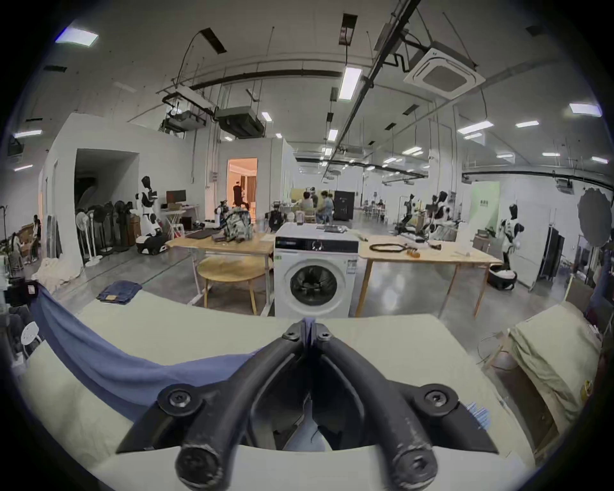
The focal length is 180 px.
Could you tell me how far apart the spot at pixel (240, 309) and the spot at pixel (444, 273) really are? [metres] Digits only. 3.52
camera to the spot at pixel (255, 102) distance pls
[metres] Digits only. 5.92
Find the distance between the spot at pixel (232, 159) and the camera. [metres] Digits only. 5.57
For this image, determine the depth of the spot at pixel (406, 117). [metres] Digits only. 6.02
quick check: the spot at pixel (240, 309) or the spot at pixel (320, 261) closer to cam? spot at pixel (320, 261)
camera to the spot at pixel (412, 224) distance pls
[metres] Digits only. 5.93
